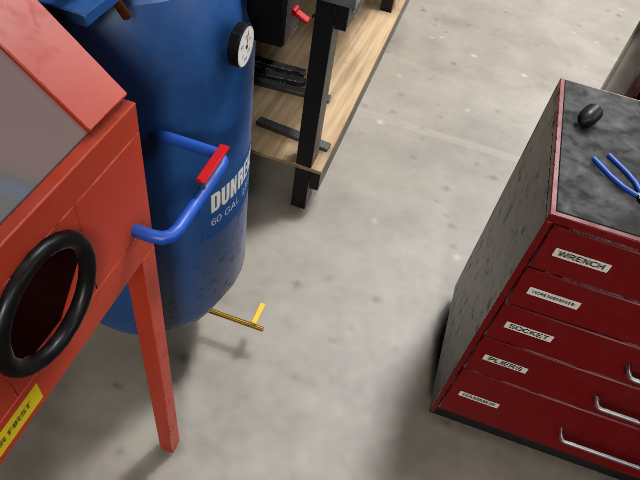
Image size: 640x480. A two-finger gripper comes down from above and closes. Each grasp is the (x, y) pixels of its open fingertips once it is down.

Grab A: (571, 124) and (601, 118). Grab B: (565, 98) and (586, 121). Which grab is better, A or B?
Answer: A

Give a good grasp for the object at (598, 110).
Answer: [[576, 113], [596, 129]]

